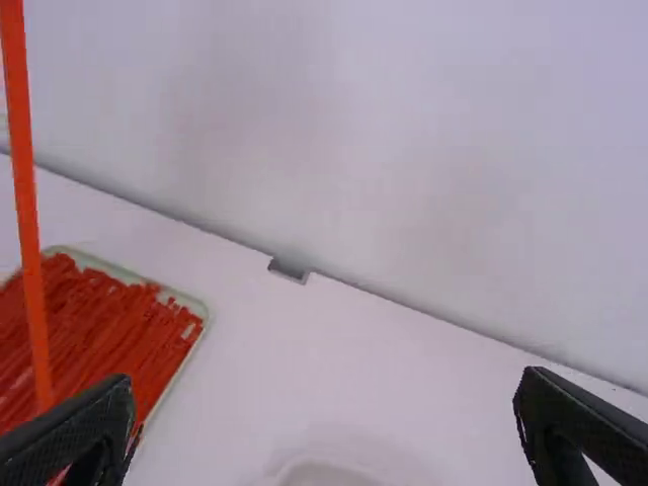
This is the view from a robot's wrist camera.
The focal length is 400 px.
The camera is separated from the spot at pixel [280, 317] by 0.570 m.
The camera sees the spot at pixel [522, 251] at a depth of 0.514 m.
From the viewpoint of this photo, the spot at pixel [422, 277] is 0.598 m away.
Comparing the spot at pixel [258, 50] with the spot at pixel [386, 391], the object at greater depth is the spot at pixel [386, 391].
The 3D distance between the spot at pixel [522, 251] and the spot at pixel [422, 277] comes to 0.145 m.
The spot at pixel [51, 21] and the spot at pixel [386, 391] sit about 0.645 m from each other.
Of the spot at pixel [561, 156] and the spot at pixel [51, 21], the one sitting further away is the spot at pixel [51, 21].
Between the spot at pixel [561, 156] and the spot at pixel [258, 50], the distance is 0.352 m.
